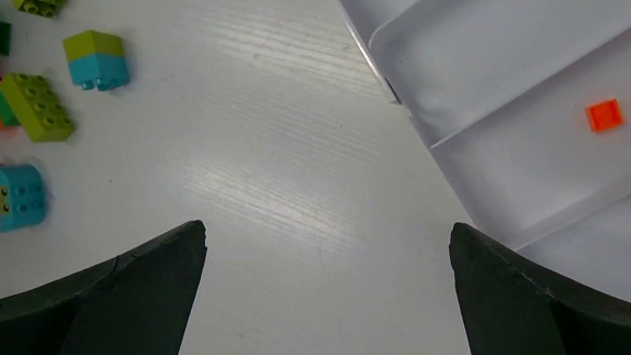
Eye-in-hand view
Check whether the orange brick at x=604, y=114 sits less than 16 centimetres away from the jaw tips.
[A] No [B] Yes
A

